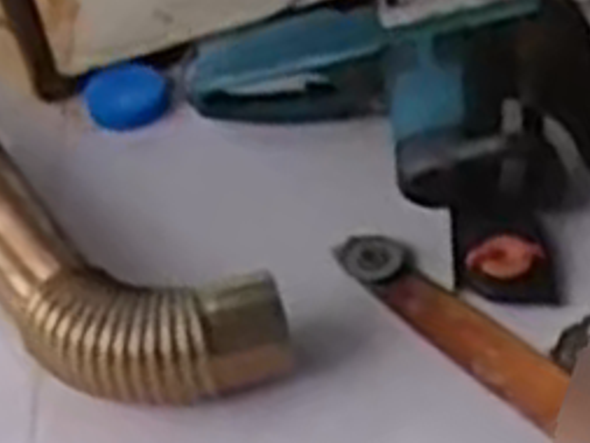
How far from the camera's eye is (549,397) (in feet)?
5.120

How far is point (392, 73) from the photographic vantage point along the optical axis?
172.8cm

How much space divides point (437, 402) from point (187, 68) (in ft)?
1.679

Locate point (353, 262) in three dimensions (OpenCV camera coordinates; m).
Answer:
(0.059, 0.041, 1.691)

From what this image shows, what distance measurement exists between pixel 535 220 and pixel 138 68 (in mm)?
509

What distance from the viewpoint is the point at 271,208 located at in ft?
5.698

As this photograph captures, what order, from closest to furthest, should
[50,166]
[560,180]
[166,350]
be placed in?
[166,350] < [560,180] < [50,166]

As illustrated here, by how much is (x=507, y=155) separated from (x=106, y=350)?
0.444 m

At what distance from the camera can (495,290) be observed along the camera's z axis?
1611 mm

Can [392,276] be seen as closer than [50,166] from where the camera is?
Yes

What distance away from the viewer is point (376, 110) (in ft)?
5.748

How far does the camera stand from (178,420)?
1.529 meters

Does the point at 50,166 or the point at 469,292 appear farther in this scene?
the point at 50,166

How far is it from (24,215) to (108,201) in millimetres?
122

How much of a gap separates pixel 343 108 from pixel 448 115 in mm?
118

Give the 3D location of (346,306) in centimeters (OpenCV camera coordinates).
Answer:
(5.1, 8.4, 164.9)

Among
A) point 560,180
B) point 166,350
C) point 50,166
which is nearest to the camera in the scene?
point 166,350

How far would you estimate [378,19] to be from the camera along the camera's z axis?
174.5cm

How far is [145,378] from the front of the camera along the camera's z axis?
5.018ft

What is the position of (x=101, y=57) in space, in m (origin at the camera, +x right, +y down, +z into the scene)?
(-0.222, -0.190, 1.982)

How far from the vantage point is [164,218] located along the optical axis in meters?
1.770

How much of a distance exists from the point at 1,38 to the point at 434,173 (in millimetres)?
672
